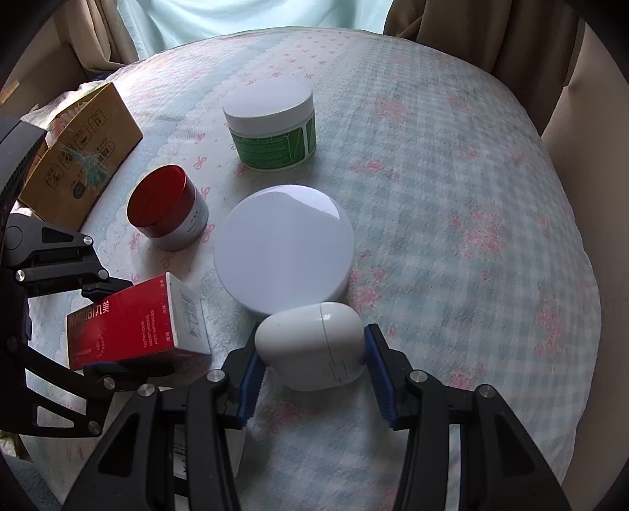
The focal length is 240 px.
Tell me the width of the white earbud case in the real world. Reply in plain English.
About 0.041 metres across.
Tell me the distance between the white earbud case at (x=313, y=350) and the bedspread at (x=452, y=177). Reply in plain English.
approx 0.175 metres
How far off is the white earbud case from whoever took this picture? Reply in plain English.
That's 0.089 metres.
